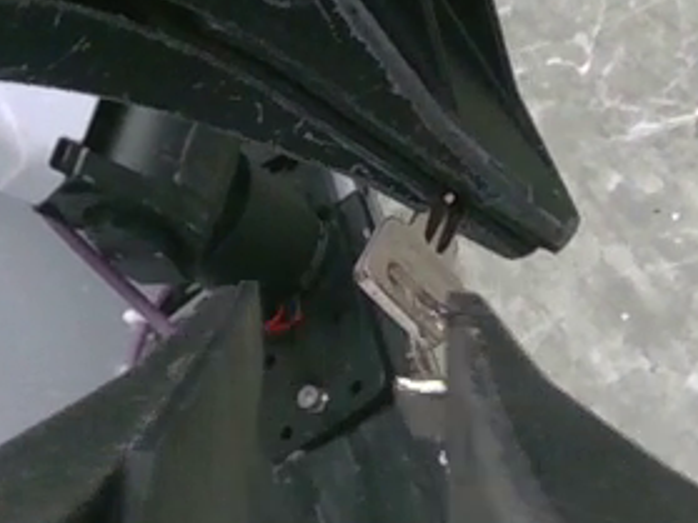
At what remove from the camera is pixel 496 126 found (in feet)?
0.627

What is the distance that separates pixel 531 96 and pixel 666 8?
0.072 meters

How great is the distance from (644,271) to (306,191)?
0.182 meters

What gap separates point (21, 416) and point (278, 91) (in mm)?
506

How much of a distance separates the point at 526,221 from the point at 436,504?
26.5cm

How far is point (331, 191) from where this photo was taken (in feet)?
1.753

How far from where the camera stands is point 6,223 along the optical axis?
2.409 feet

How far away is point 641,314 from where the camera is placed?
41.6 centimetres

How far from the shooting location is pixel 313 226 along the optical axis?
1.696ft

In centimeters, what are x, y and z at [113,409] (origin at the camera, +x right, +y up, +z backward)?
(-2.1, -1.3, -10.0)

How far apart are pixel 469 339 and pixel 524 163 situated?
0.253 ft

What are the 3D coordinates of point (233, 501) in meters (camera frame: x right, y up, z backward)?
(-0.012, -0.025, -0.116)

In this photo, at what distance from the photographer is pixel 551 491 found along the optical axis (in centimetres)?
7.9

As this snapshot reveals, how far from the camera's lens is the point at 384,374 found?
0.473 meters

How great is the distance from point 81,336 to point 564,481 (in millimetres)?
571

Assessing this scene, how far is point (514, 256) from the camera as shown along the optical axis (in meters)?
0.199

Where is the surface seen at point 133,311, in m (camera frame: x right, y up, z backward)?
(-0.109, -0.024, -0.560)

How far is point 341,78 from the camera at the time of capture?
0.166 meters
